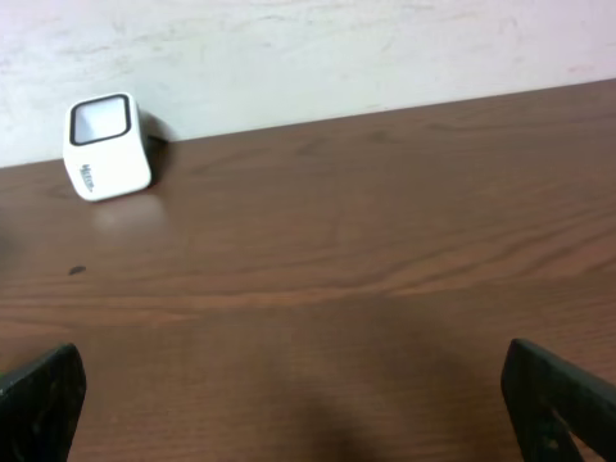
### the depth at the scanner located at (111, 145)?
The scanner located at (111, 145) sits about 46.0 cm away.

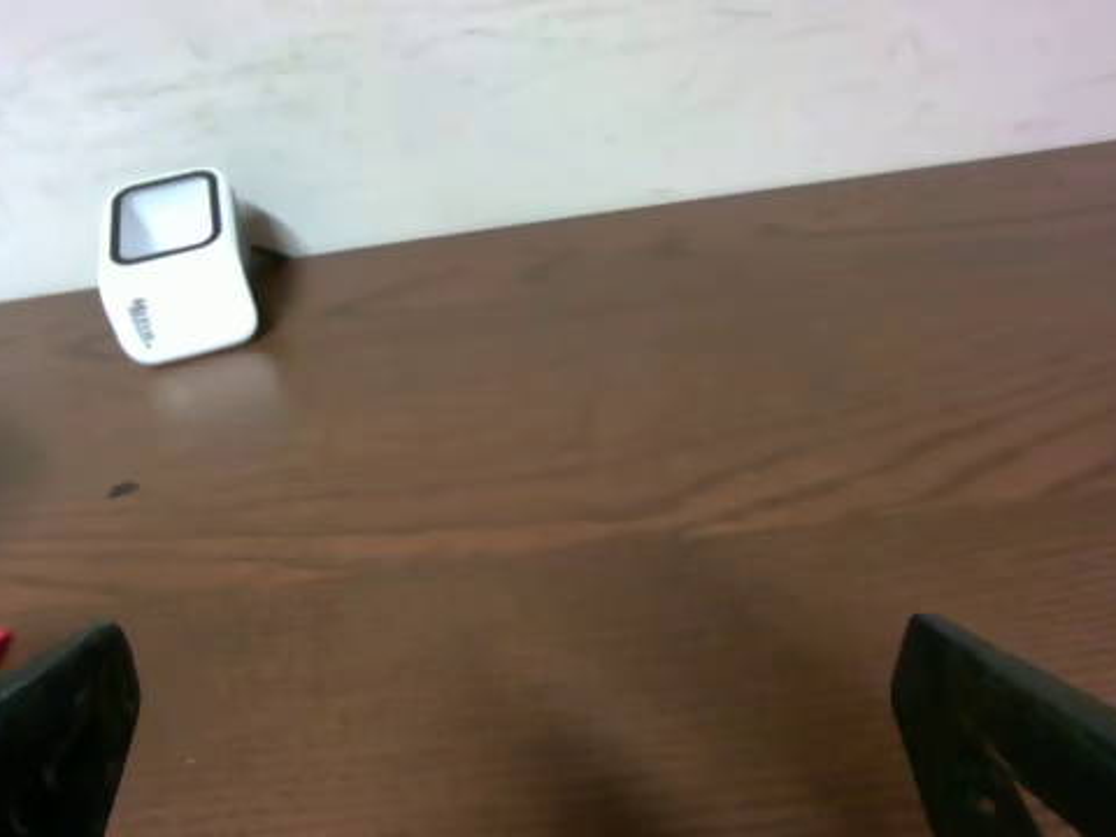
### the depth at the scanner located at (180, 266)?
The scanner located at (180, 266) sits about 46.0 cm away.

